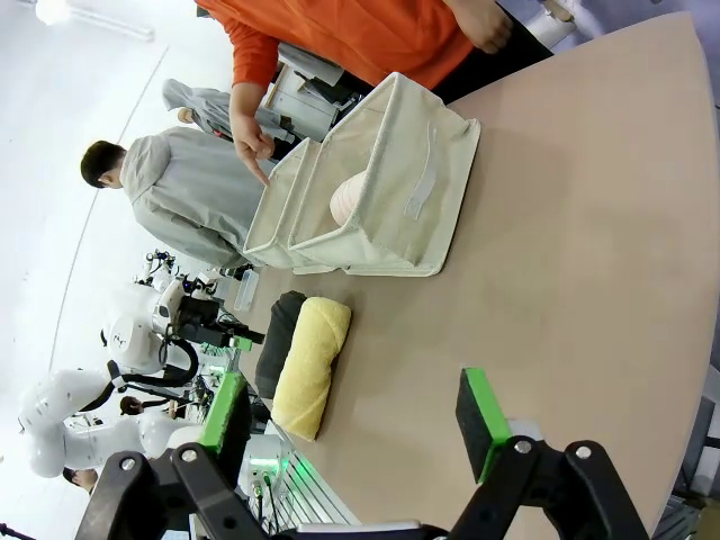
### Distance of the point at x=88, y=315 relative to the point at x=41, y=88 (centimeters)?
303.8 cm

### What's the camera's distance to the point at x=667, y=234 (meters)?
Maybe 0.240 m.

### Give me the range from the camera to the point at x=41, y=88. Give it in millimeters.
3614 mm, roughly.

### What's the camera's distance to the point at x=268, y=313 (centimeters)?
Looks like 107.9 cm.

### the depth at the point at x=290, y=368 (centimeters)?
It's roughly 60.6 cm from the lens.

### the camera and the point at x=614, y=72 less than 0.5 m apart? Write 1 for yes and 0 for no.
1

